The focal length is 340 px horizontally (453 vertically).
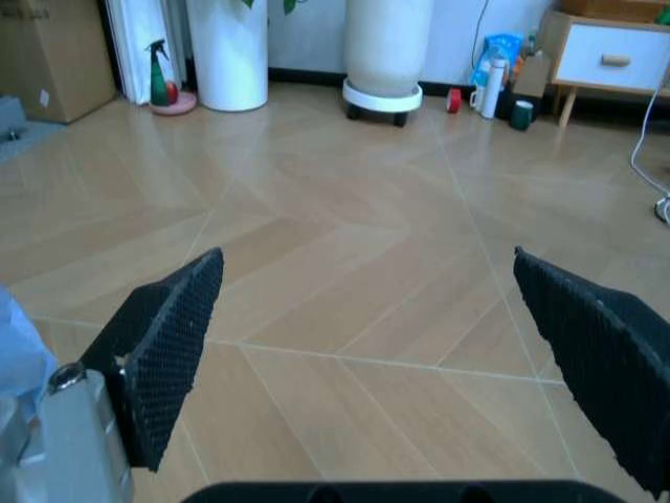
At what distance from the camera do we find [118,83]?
1722 mm

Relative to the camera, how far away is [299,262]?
881 millimetres

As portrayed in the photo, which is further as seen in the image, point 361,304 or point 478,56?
point 478,56

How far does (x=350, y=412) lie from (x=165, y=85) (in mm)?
1484

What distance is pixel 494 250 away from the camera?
96.9 cm

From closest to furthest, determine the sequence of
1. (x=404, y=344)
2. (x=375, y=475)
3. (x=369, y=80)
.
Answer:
(x=375, y=475)
(x=404, y=344)
(x=369, y=80)

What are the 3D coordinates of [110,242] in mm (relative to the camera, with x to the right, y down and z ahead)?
(-586, -21, 891)

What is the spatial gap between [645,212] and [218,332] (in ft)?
4.723

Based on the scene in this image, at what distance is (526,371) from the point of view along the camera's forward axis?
27.03 inches

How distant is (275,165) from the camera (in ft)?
4.159

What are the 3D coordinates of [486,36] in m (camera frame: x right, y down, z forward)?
(0.847, -0.891, 1.846)

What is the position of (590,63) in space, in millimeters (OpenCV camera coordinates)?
(1234, -677, 1599)

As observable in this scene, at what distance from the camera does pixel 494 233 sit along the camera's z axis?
40.67 inches

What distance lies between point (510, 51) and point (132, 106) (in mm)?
1917

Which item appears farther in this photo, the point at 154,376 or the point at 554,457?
the point at 554,457

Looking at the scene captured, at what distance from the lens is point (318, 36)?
77.08 inches

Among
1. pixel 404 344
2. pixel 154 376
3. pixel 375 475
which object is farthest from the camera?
pixel 404 344

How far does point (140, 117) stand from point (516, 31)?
6.443ft

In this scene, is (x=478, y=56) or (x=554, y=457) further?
(x=478, y=56)

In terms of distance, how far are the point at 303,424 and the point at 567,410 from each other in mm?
498

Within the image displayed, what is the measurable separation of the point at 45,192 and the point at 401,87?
137.8cm

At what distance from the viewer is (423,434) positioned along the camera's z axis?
1.907ft

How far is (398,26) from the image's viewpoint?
1.432 metres
